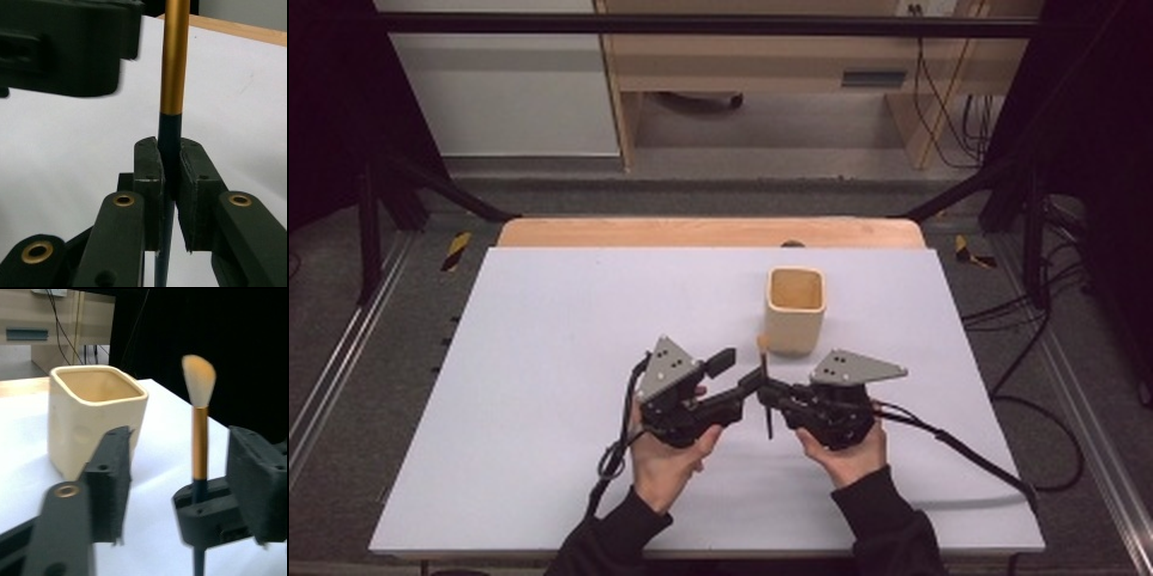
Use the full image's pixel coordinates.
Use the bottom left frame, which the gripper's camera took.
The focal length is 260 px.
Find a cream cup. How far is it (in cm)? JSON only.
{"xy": [96, 417], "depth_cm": 22.6}
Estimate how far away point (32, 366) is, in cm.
182.8
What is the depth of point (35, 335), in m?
1.348
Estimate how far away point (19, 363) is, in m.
1.811
